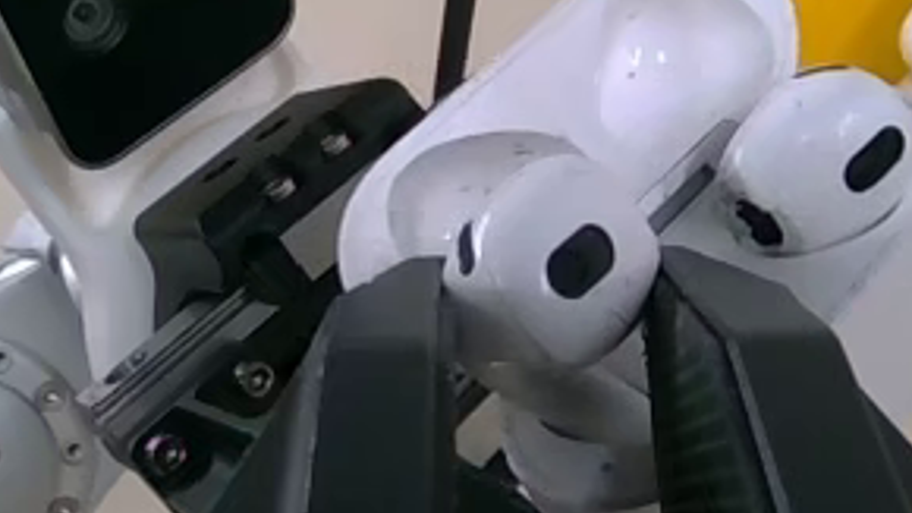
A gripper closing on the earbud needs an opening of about 1.7 centimeters.
